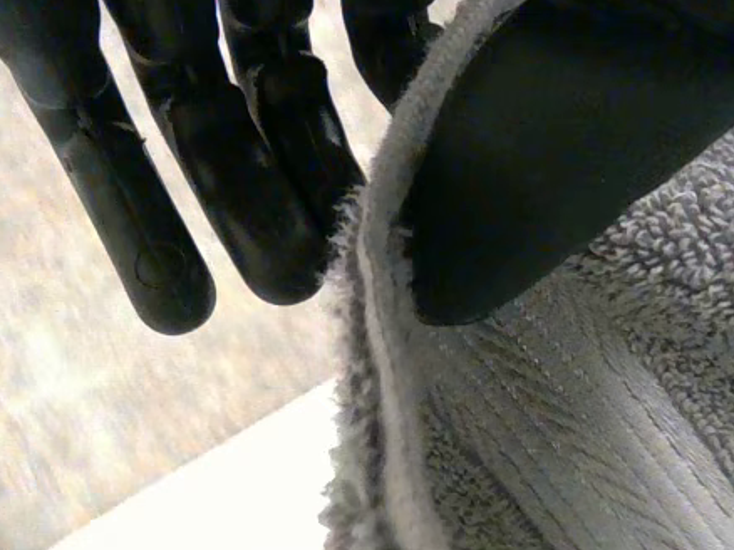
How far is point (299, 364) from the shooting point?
0.625 metres

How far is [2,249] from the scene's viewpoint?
1.732 feet

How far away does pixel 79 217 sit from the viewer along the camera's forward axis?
0.542 m

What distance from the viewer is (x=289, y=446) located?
0.561 metres

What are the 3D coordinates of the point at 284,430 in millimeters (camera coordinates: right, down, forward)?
(-76, 141, 592)

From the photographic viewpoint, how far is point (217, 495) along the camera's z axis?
0.541 metres

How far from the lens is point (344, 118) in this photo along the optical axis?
1.962 ft

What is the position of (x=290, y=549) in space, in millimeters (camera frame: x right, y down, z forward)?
(-53, 189, 443)

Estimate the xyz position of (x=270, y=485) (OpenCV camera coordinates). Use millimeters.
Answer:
(-78, 169, 520)

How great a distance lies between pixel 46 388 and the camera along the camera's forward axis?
557mm

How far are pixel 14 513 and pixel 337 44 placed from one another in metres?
0.504

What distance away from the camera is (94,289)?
1.822 feet

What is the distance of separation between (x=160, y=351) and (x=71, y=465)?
5.12 inches

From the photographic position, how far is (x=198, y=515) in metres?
0.523

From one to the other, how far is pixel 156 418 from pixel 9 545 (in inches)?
6.77
